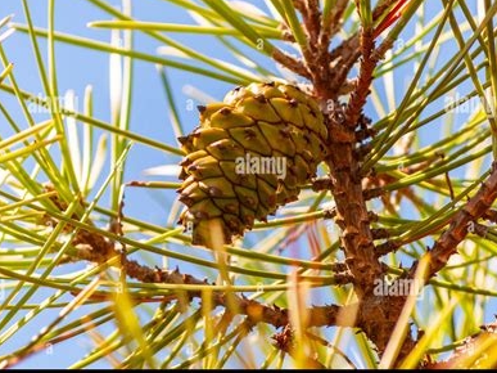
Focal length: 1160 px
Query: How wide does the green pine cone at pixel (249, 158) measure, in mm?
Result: It measures about 42 millimeters.
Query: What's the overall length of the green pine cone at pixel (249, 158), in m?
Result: Best guess, 0.062 meters.
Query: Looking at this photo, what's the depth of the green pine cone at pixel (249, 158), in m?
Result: Close to 0.384 meters.
